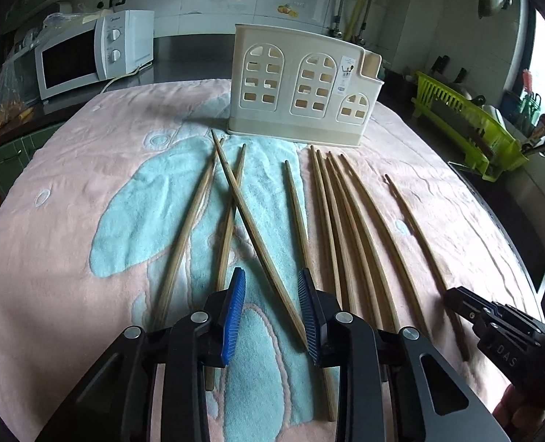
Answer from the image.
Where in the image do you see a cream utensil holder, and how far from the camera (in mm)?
(299, 91), 233 millimeters
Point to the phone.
I'd need a view that shows the phone, and this one doesn't.
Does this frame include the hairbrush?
no
